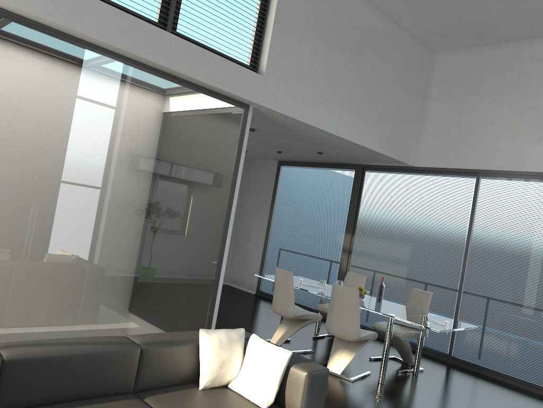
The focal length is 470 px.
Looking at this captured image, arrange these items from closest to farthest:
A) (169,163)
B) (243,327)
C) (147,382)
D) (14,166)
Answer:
1. (147,382)
2. (14,166)
3. (169,163)
4. (243,327)

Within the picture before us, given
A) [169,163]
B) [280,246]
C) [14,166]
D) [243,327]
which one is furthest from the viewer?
[280,246]

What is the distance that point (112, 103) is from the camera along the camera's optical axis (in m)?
4.01

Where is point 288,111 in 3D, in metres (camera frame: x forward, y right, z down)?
(5.26, 0.19, -1.04)

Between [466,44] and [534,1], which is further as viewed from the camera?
[466,44]

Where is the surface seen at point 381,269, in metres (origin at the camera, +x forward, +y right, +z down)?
(7.42, 1.74, 1.03)

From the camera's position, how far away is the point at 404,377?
5.41 meters

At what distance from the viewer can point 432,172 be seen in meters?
7.07

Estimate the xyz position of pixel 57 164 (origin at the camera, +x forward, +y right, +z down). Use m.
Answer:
(3.75, -1.71, -0.32)

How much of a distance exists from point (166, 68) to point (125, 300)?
213 cm

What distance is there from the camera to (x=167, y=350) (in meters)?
2.94

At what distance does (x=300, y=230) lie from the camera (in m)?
8.76

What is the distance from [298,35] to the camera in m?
5.26

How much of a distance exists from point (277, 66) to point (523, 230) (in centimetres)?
380

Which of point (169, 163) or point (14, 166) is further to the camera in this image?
point (169, 163)

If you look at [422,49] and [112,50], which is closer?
[112,50]

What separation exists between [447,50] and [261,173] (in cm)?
424

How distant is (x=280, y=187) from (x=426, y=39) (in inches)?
149

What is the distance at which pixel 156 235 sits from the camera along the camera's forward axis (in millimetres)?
4429

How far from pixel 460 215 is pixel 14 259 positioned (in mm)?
5586

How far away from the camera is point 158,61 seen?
4100 mm

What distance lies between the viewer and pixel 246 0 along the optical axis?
16.1 feet

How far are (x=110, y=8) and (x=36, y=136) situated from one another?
1176 mm
